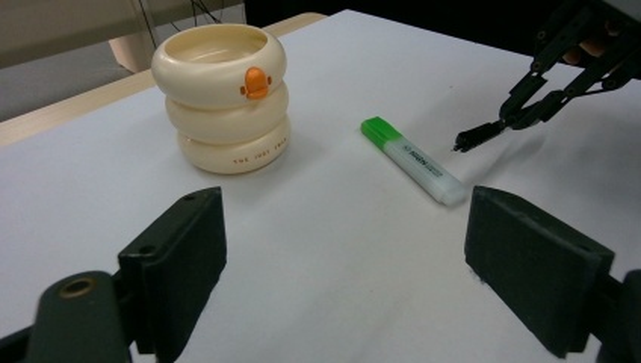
* **closer: pixel (546,85) or pixel (161,204):** Pixel (161,204)
* **pixel (551,100) depth:** 25 cm
* **pixel (206,147) minus pixel (227,74) depth:** 4 cm
* **pixel (148,103) camera distance:** 38 cm
